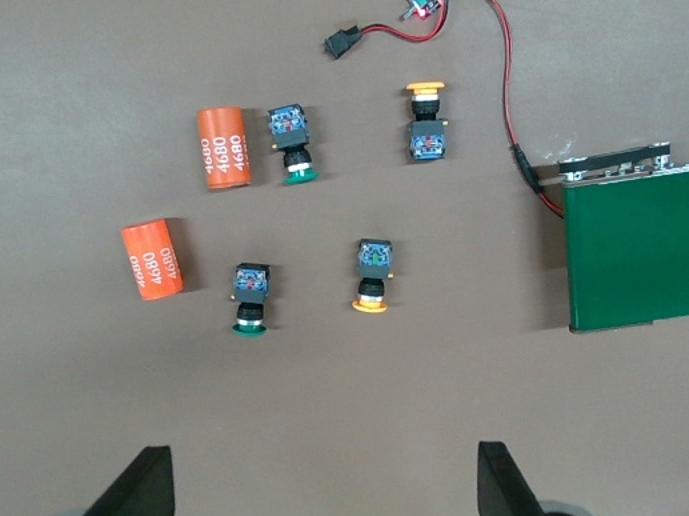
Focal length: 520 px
Comparing the spot at pixel (85, 72) with the spot at pixel (125, 406), the nearer to the camera is the spot at pixel (85, 72).
Comparing the spot at pixel (5, 502) with the spot at pixel (544, 283), the nearer to the camera is the spot at pixel (544, 283).
Along the camera's viewing axis, the spot at pixel (59, 323) is 61.9 centimetres out.
The range from the camera to the spot at pixel (188, 256) is 59.8 centimetres.
The camera's distance to the spot at pixel (561, 319) comes out to 59.5 centimetres.
Straight-line distance, the spot at pixel (59, 323) to the spot at pixel (561, 319): 59.3 centimetres.
